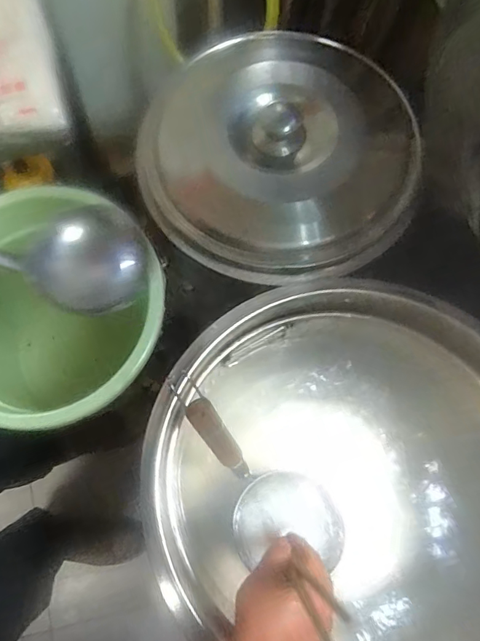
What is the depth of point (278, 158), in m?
0.603
